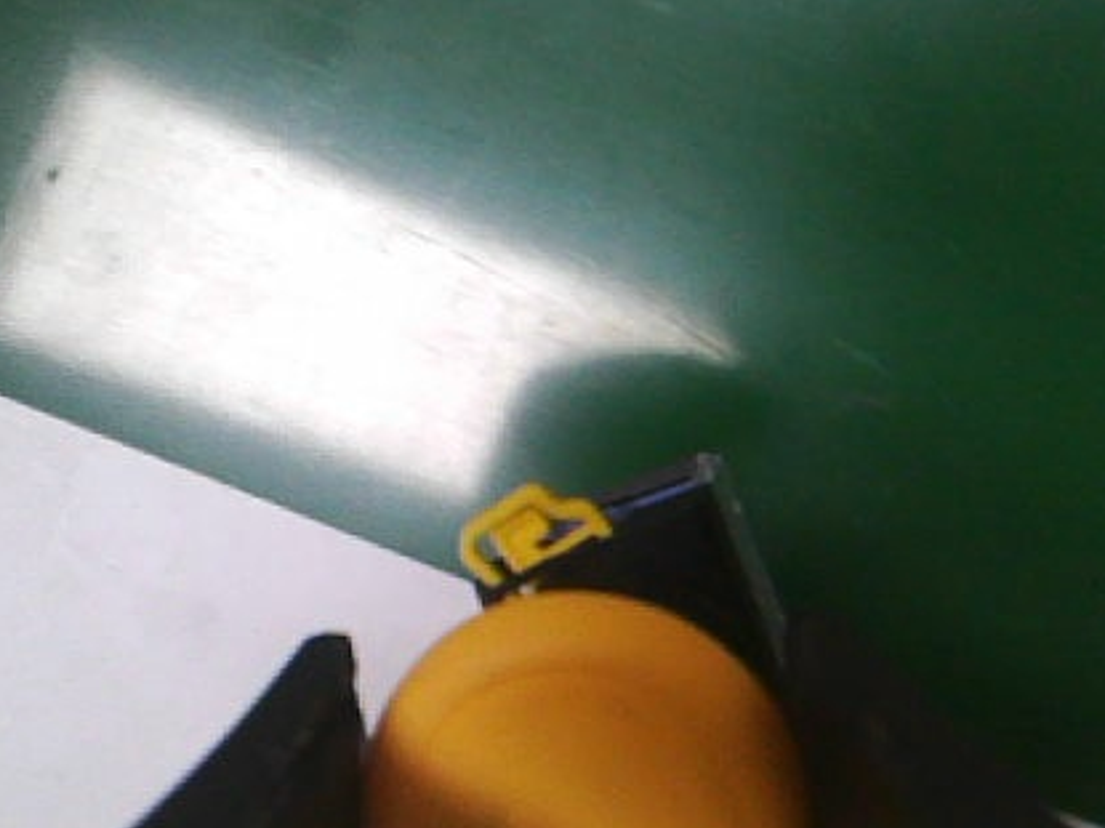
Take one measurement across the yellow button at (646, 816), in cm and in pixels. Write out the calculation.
Actual size: about 3.4 cm
Endpoints: (366, 816), (805, 816)
Size in the image = 805 - 366 = 439 px
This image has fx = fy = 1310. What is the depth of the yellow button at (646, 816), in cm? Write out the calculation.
Depth = focal length * actual size / size in the image = 1310 * 3.4 / 439 = 10.1 cm
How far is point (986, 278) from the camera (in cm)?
24.5
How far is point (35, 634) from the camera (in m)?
0.325
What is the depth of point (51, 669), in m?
0.325
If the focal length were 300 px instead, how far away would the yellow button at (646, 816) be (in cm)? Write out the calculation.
Depth = focal length * actual size / size in the image = 300 * 3.4 / 439 = 2.3 cm
